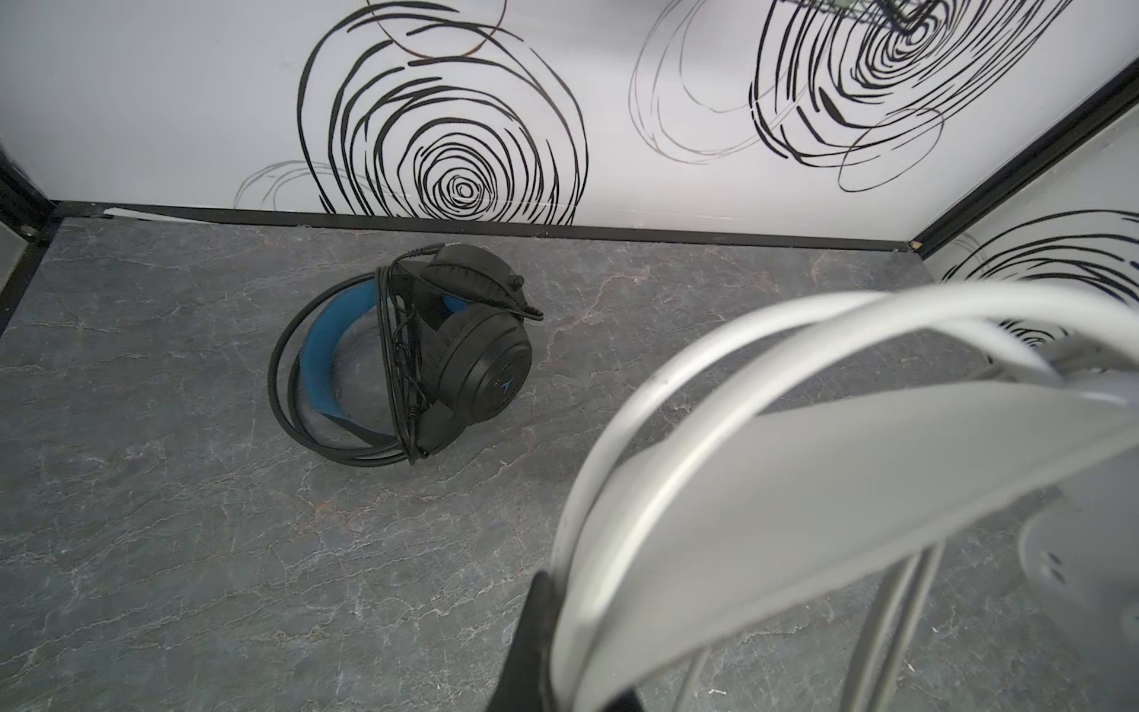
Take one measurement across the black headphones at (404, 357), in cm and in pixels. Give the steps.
Actual size ≈ 17.5 cm
Edges: (363, 274), (447, 444)
Apparent size = √((447 - 363)² + (444 - 274)²) = 190 px
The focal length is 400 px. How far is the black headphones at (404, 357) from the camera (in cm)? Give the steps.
Distance from the camera = focal length · actual size / apparent size = 400 · 17.5 / 190 = 36.8 cm
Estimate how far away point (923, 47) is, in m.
0.419
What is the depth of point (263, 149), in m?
0.417
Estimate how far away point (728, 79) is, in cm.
42.3
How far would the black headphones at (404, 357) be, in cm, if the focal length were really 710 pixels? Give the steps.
Distance from the camera = focal length · actual size / apparent size = 710 · 17.5 / 190 = 65.4 cm
